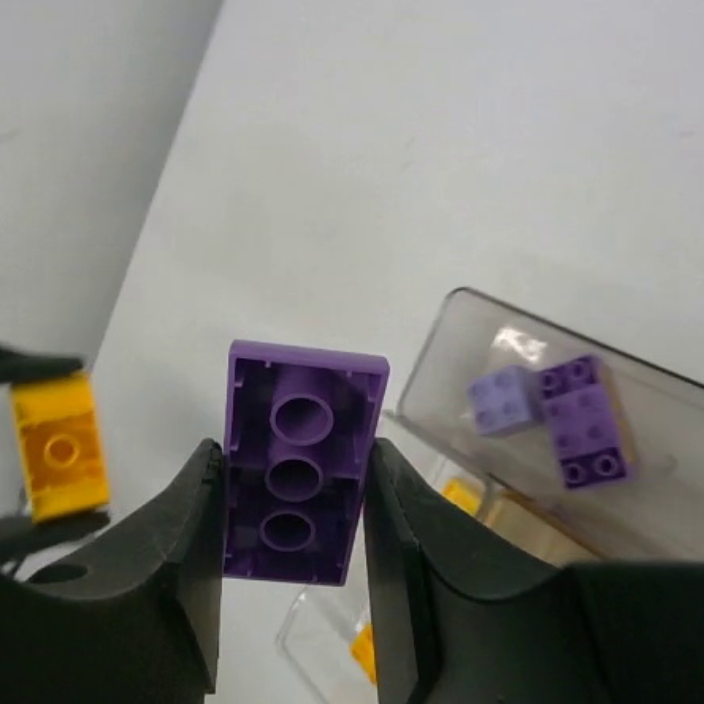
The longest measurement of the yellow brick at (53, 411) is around 2.2 inches.
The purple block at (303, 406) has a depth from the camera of 5.6 inches.
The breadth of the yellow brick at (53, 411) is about 1.2 inches.
